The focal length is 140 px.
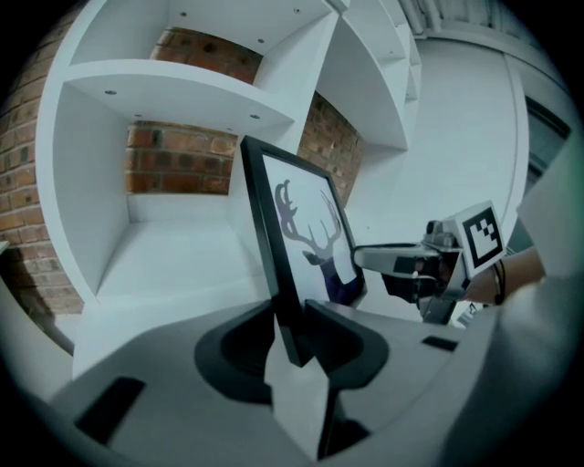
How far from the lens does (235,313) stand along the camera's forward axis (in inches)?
2.69

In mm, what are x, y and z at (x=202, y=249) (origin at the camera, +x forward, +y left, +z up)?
(238, 170, -32)

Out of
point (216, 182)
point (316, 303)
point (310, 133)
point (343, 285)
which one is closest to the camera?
point (316, 303)

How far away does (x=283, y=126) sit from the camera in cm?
15.8

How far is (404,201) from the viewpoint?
1.875ft

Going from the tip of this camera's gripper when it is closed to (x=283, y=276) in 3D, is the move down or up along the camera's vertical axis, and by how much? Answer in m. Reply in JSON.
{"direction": "up", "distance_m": 0.021}

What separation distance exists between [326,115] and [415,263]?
68.5cm

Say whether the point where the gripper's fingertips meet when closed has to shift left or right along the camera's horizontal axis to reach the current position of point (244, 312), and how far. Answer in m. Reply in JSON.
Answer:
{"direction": "left", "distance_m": 0.035}

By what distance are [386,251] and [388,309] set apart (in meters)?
0.60

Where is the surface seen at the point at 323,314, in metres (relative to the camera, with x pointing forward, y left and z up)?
(0.076, -0.020, -0.050)

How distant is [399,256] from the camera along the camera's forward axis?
12.8 centimetres

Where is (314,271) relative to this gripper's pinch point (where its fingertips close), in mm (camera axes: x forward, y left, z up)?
(10, -13, 19)

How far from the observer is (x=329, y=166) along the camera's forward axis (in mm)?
678

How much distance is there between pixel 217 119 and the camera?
17.1cm

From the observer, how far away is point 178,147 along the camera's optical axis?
10.68 inches

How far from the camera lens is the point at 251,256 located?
10.02 inches

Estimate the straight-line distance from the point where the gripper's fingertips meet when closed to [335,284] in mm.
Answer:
43

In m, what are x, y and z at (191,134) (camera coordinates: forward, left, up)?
(0.276, 0.268, 0.266)

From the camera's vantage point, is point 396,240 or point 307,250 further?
point 396,240

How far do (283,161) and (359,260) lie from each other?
0.14 metres

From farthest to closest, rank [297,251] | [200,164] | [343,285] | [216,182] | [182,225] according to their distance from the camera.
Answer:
1. [216,182]
2. [200,164]
3. [182,225]
4. [343,285]
5. [297,251]

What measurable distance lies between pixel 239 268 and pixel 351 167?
907mm

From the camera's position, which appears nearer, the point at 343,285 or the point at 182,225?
the point at 343,285

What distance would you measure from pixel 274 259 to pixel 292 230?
0.03 m

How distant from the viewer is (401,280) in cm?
15.5

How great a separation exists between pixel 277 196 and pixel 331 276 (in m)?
0.09

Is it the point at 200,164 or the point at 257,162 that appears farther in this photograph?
the point at 200,164
